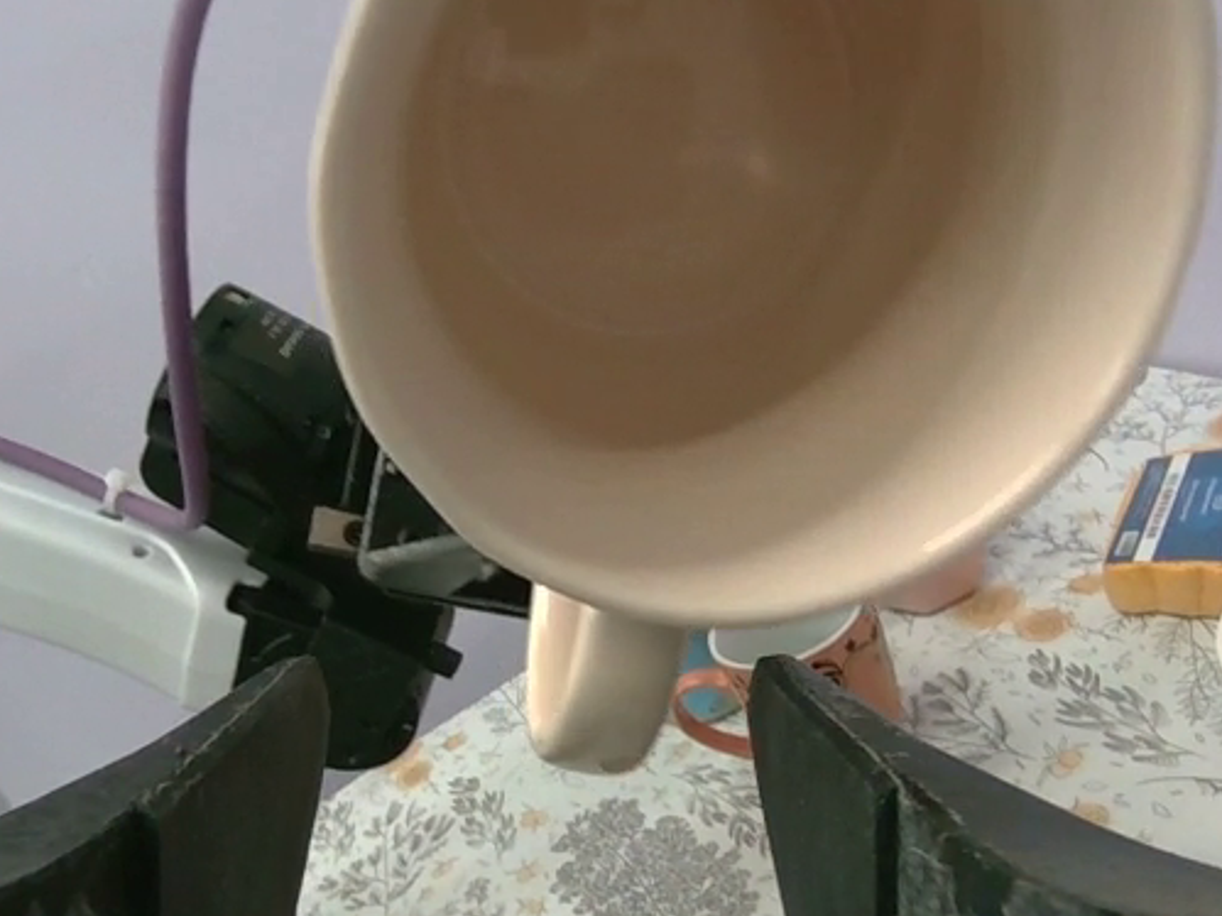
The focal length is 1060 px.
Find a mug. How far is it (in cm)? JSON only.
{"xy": [757, 199], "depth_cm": 15.2}
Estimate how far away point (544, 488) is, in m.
0.122
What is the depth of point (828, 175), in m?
0.147
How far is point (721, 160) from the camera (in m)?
0.152
